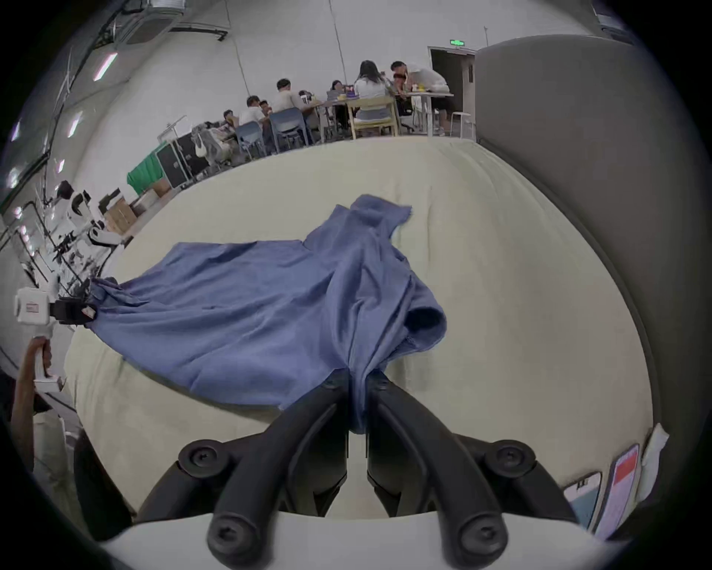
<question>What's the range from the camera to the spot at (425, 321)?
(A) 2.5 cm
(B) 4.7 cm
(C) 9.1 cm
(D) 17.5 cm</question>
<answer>D</answer>
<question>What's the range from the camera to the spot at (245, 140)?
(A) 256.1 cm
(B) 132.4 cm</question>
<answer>A</answer>
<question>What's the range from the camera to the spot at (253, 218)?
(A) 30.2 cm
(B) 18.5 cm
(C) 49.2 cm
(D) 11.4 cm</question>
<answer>C</answer>
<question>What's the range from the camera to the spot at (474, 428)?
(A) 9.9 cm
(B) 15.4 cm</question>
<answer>B</answer>
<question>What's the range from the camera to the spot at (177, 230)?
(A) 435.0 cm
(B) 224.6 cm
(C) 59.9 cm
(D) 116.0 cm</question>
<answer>C</answer>
